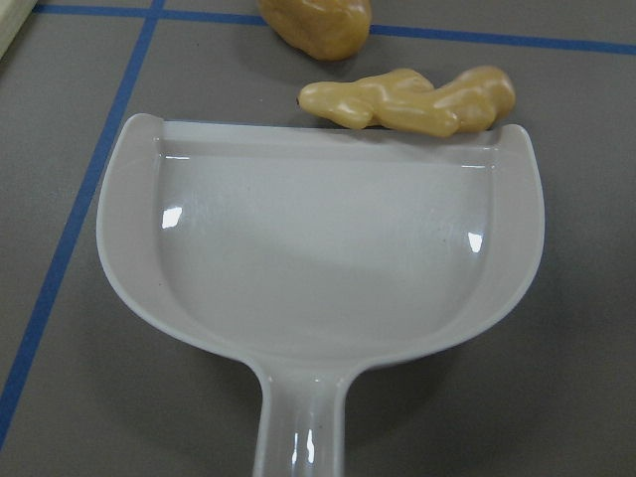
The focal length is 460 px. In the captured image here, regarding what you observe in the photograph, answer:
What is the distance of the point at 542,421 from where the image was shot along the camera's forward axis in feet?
0.741

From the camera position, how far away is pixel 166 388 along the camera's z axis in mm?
236

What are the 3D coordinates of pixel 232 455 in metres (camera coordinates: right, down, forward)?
(-0.042, 0.103, 0.222)

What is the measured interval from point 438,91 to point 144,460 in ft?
0.837

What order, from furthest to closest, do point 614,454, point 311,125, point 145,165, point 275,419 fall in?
point 311,125
point 145,165
point 614,454
point 275,419

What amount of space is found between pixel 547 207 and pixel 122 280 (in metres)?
0.237

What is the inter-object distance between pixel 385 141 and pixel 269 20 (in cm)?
12.3

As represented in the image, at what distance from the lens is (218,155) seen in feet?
0.965

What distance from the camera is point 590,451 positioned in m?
0.220

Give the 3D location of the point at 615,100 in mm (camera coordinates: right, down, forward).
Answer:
(198, -93, 306)

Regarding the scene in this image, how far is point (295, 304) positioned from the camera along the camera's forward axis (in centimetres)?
25.2

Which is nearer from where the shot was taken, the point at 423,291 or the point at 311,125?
the point at 423,291

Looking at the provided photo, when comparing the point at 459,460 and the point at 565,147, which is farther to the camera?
the point at 565,147

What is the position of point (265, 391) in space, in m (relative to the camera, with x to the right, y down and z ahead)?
(-0.020, 0.057, 0.174)

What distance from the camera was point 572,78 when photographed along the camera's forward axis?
1.034ft

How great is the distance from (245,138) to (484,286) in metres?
0.170

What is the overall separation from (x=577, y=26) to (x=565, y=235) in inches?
6.85

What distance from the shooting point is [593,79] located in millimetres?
314

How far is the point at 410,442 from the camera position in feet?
0.732

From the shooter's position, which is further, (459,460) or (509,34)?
(509,34)

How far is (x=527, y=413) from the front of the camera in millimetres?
227

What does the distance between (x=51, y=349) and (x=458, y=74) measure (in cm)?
30.4

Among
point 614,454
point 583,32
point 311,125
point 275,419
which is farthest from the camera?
point 583,32
